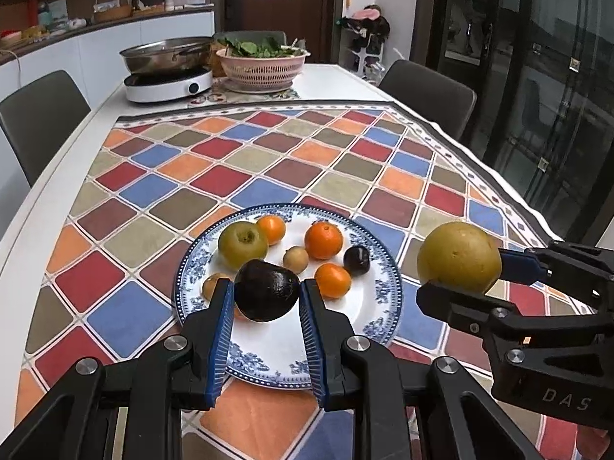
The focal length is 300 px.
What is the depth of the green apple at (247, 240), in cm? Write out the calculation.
Real span: about 4.3 cm
Edges: (220, 252), (263, 234)
Apparent span = sqrt((263 - 220)^2 + (252 - 234)^2) = 47 px
Distance from the camera = focal length * real span / apparent span = 300 * 4.3 / 47 = 27.4 cm
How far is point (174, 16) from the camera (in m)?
1.472
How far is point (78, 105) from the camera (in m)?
0.777
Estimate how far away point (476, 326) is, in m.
0.094
